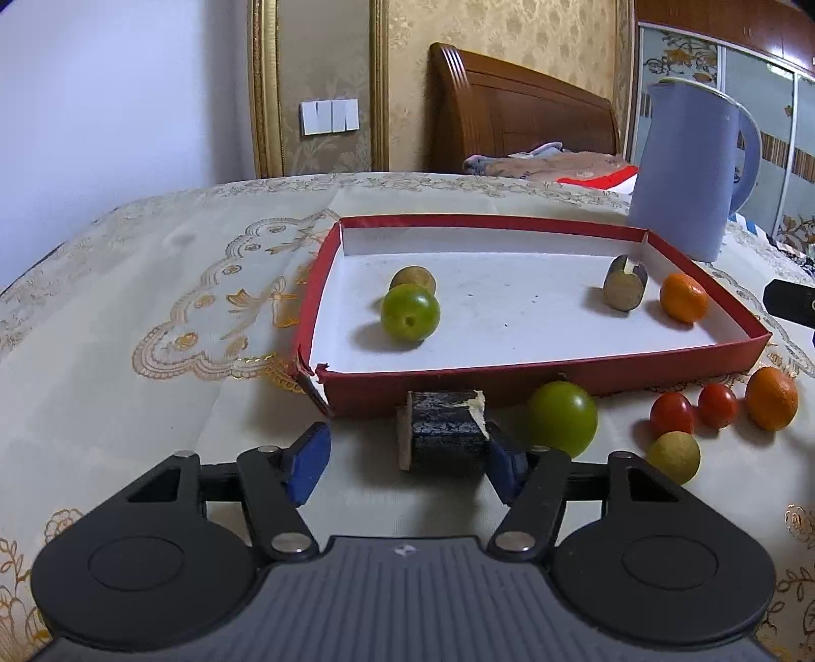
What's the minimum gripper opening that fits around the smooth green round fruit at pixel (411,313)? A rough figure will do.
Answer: 3 cm
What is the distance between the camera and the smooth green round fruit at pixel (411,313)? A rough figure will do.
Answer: 21 cm
